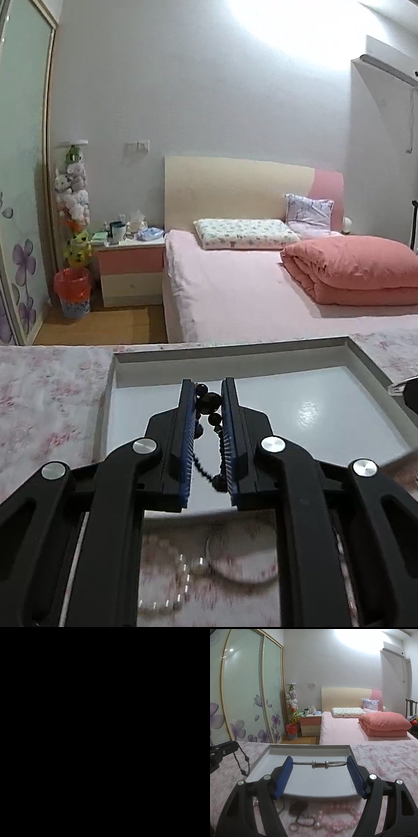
> Which of the spot at pixel 239,717 or the tray at 308,747 is the shorter distance from the camera?
a) the tray at 308,747 b) the spot at pixel 239,717
a
> Quick one: how much further out is the spot at pixel 288,688 than the spot at pixel 369,726?
a) 99.2cm b) 52.0cm
a
> Distance between the spot at pixel 274,668 and the tray at 308,747 please
a) 198.7cm b) 129.8cm
a
> What is the depth value of the spot at pixel 325,773?
a) 27.7cm b) 16.9cm c) 45.4cm d) 74.6cm
a
> Guess how far the spot at pixel 387,732 is from the lens.
a) 97.8cm b) 69.6cm c) 49.6cm
a
> Given the spot at pixel 274,668 and the spot at pixel 292,789, return the one farther from the camera.
a) the spot at pixel 292,789 b) the spot at pixel 274,668
b
